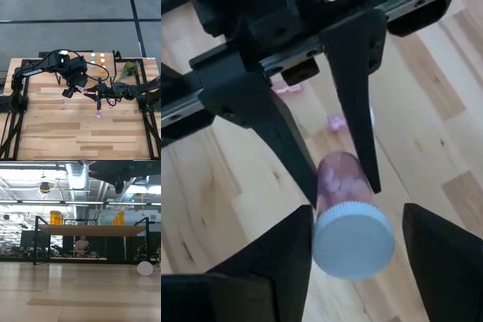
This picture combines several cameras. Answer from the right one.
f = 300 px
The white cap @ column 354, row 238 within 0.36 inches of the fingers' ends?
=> Nope
